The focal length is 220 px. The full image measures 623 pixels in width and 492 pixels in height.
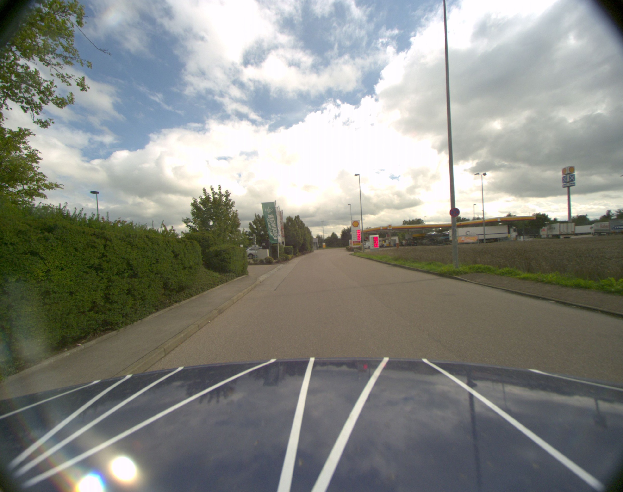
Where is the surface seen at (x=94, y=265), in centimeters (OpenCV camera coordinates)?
(-341, 27, 342)

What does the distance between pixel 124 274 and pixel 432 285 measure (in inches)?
356

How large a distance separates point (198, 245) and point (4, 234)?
766cm

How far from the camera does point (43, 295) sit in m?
2.66

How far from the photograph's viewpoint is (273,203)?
23916 millimetres

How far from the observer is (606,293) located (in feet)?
17.0

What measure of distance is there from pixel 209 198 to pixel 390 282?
17.9m

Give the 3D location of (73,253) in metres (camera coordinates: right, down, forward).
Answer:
(-3.32, 0.07, 3.03)

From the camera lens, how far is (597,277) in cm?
587

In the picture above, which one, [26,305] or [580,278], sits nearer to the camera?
[26,305]

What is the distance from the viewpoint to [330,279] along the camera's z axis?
1074cm

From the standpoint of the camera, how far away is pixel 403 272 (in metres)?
12.2

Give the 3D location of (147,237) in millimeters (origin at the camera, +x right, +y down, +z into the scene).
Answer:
(-4202, -267, 5558)

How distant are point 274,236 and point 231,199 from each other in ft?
18.9

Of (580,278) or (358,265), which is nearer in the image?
(580,278)

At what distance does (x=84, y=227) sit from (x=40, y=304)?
6.02ft

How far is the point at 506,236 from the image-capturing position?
5152cm

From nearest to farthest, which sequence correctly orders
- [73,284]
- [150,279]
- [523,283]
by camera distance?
[73,284] → [150,279] → [523,283]

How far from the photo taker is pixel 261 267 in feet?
61.0

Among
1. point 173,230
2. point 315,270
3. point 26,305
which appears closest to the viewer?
point 26,305

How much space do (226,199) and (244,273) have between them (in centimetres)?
1246

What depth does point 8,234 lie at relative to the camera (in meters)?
2.68

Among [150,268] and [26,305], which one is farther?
[150,268]
